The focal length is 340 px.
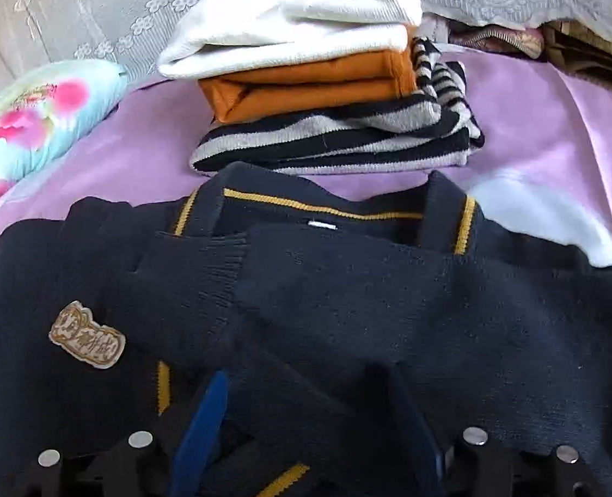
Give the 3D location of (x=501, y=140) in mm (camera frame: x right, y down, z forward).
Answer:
(156, -92, 229)

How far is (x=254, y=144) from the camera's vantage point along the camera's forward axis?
0.742 ft

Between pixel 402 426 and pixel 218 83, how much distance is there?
226 millimetres

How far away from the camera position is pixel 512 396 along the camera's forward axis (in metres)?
0.083

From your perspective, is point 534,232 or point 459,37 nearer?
point 534,232

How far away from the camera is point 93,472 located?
0.181ft

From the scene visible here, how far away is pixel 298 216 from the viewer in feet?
0.590

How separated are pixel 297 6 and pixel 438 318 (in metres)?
0.199

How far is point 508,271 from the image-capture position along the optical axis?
12.0 cm

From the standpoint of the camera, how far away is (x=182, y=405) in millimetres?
82

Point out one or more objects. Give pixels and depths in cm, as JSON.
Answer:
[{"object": "beige embroidered badge", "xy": [87, 342], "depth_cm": 13.0}, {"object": "navy cardigan", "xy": [312, 326], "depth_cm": 11.5}, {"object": "black-and-white striped knit", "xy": [340, 141], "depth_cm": 21.8}]

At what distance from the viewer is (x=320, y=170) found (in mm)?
228

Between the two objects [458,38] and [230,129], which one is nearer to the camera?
[230,129]

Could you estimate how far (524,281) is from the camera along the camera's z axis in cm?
11.4

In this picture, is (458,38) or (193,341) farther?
(458,38)

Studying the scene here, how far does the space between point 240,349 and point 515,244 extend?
0.132 meters

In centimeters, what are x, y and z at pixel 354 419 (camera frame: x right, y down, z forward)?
(1.5, 5.3, 9.4)

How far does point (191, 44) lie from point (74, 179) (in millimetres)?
174
